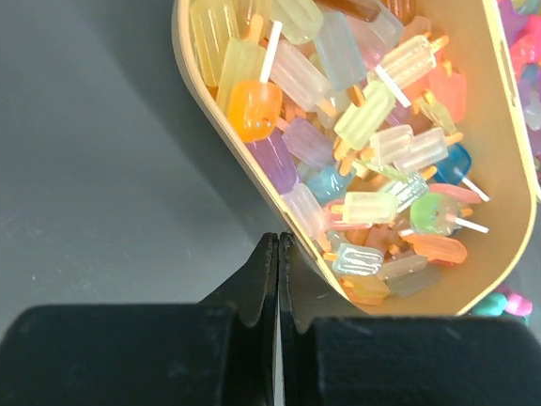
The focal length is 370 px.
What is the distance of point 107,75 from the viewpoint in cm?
13.2

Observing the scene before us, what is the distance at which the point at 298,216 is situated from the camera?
154 millimetres

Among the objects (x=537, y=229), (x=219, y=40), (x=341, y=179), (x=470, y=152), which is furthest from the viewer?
(x=537, y=229)

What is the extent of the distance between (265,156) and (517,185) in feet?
0.397

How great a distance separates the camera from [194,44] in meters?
0.116

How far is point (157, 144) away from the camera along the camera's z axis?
146 mm

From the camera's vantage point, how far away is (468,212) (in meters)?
0.191

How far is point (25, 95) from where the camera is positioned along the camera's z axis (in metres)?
0.126

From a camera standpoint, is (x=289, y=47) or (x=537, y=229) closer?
(x=289, y=47)

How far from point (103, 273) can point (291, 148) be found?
9.5 centimetres

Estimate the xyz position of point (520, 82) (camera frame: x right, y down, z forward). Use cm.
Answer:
(12.2, -5.9, 17.3)

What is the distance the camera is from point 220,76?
0.401 ft

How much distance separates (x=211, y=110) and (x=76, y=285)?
101 millimetres

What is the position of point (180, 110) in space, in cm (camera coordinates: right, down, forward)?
(-3.5, -3.7, 14.4)

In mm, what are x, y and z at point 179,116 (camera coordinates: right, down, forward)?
(-36, -34, 145)

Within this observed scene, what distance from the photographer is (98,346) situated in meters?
0.032

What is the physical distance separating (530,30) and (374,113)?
90mm

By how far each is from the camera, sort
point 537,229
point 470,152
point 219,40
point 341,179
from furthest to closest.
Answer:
point 537,229 > point 470,152 > point 341,179 > point 219,40

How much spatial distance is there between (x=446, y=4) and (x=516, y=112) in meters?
0.052

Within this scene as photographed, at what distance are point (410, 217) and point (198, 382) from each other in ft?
0.547

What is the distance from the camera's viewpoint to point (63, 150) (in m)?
0.136

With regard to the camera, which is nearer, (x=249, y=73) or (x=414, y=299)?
(x=249, y=73)
